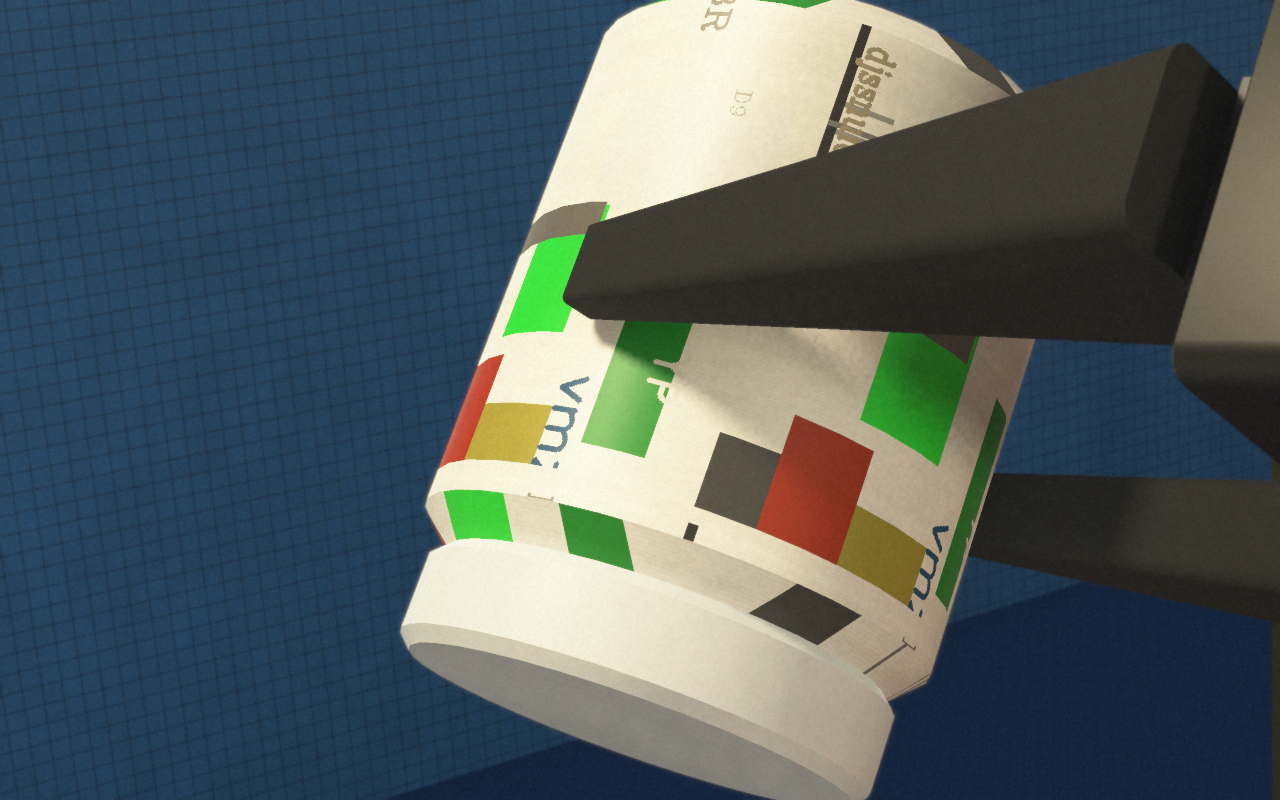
Depth check: which is nearer the camera, the jar at [714, 462] or the point at [216, 537]?
The jar at [714, 462] is nearer.
Assess if the point at [1231, 76] is at a larger distance from the camera than the point at [454, 343].
Yes
Which has the larger depth value, the point at [130, 638] or the point at [1253, 108]?
The point at [130, 638] is the more distant one.
How much farther from the camera is the point at [493, 482] than the point at [930, 310]?
I'd say 0.05 m.
Using depth, how far is the jar at [714, 462] from the point at [454, 343]?
Straight line: 2.31 m.
What is the true 3D distance from the point at [130, 638] to the point at [1231, 76]?
Somewhere around 1.74 m.
